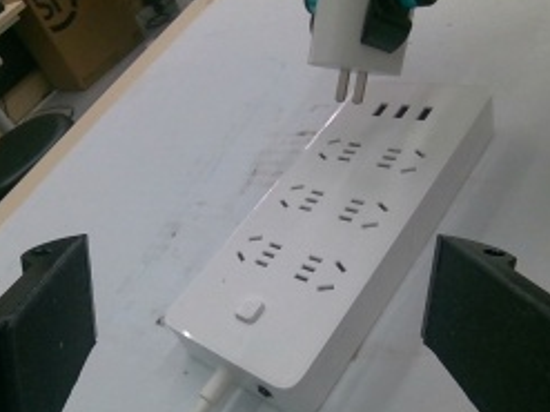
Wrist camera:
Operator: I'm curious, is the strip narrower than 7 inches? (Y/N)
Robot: Y.
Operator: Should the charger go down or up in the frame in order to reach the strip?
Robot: Down.
